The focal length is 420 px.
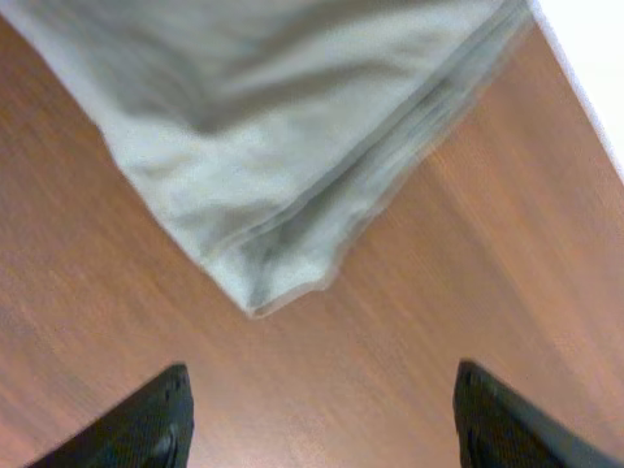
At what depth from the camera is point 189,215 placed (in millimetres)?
203

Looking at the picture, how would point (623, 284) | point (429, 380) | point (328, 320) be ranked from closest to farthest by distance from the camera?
1. point (328, 320)
2. point (429, 380)
3. point (623, 284)

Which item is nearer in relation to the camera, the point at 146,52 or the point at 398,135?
the point at 146,52

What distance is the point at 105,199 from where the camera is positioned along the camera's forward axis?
216 mm

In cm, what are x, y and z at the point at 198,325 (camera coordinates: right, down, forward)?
(-6.2, 5.0, 23.3)

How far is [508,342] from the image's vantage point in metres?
0.308

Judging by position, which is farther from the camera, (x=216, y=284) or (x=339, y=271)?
(x=339, y=271)

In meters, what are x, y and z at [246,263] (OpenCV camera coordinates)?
(-0.032, 0.015, 0.212)

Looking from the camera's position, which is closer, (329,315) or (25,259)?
(25,259)

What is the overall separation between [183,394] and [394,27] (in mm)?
207

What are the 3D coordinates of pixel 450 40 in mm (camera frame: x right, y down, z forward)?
(80, -111, 239)

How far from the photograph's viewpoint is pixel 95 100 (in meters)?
0.179

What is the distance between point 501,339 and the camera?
30.5 cm

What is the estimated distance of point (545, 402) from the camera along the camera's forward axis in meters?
0.323

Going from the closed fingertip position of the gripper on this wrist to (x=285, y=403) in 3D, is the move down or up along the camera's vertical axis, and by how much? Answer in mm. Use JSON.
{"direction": "down", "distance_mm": 67}

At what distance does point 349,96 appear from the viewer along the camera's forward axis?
0.702ft

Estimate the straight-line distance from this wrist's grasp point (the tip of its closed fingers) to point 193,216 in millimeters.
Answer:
130

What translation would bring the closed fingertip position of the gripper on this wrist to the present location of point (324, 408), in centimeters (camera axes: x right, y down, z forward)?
(0.5, 7.4, 16.5)

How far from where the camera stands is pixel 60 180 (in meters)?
0.209

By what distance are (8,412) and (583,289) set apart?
1.277ft

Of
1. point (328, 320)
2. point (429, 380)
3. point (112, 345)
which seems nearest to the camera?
point (112, 345)

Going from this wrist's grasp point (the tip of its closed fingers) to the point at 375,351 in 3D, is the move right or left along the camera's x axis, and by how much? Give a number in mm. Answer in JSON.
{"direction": "right", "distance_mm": 38}

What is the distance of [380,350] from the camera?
0.272m

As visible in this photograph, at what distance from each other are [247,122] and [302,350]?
137mm

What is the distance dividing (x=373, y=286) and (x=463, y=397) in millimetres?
181

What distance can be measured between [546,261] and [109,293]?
30.1cm

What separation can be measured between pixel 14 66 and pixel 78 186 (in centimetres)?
6.1
